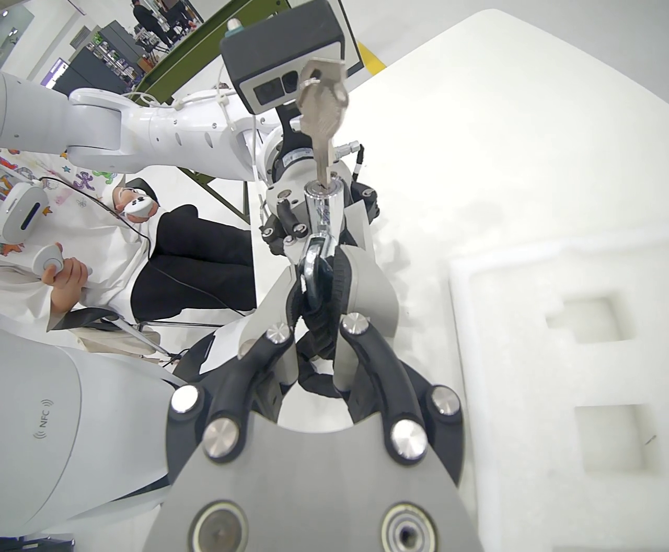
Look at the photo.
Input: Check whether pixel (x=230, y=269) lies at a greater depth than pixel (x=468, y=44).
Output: yes
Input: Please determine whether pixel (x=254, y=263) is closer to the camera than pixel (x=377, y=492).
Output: no
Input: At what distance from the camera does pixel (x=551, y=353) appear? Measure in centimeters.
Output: about 18.8 cm
